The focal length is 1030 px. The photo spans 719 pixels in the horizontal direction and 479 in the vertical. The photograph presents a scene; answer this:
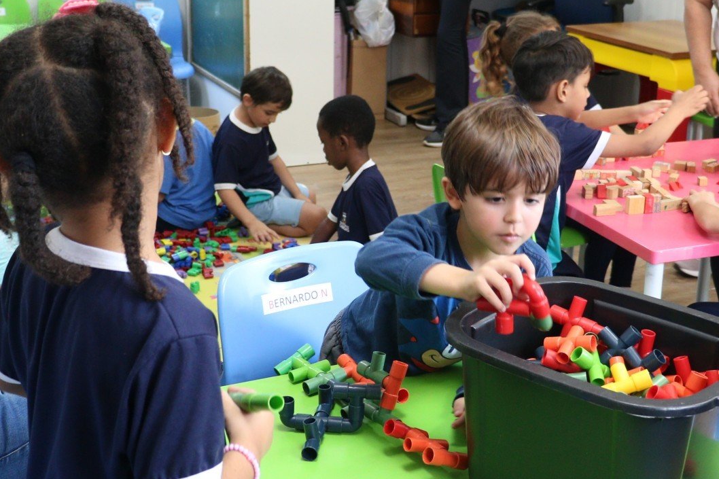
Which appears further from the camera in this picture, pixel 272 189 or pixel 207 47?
pixel 207 47

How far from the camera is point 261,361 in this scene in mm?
1839

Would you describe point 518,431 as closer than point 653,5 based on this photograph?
Yes

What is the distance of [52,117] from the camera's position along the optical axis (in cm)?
93

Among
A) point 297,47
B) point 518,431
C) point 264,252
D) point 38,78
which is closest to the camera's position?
point 38,78

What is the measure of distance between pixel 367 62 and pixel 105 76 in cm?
517

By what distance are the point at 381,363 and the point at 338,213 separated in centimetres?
153

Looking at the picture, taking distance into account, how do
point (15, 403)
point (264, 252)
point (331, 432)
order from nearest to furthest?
1. point (331, 432)
2. point (15, 403)
3. point (264, 252)

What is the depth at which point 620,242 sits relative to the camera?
2351 mm

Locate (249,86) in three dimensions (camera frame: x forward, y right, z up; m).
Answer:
(3.42, -0.36, 0.50)

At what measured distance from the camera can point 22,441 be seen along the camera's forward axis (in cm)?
165

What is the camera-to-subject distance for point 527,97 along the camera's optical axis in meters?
2.80

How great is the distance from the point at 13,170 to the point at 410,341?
2.44 feet

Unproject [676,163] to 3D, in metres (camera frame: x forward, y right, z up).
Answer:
(2.83, 0.89, 0.21)

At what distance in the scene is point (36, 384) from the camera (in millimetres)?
1095

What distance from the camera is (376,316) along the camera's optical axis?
1.59 m

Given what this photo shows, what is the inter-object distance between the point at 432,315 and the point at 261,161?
6.87ft

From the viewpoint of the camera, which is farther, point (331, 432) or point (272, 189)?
point (272, 189)

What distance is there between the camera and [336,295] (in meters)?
1.90

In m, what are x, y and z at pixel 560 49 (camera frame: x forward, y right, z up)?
(2.71, 0.54, 0.51)

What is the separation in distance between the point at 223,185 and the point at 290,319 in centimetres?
165

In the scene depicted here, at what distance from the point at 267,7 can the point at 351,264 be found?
10.5ft

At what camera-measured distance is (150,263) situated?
1011mm
